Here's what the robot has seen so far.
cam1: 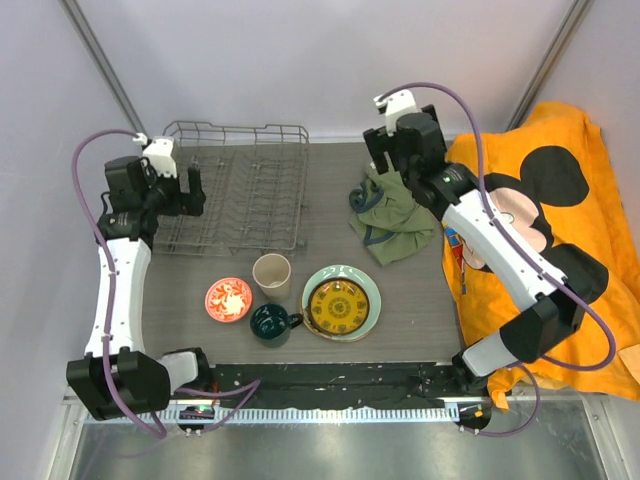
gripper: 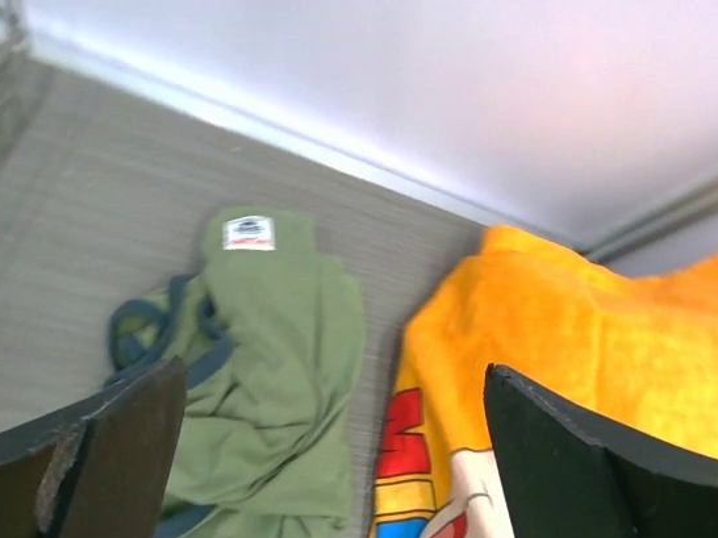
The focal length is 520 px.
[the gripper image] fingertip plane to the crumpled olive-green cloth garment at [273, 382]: 0.142m
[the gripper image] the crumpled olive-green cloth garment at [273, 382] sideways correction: 0.053m to the left
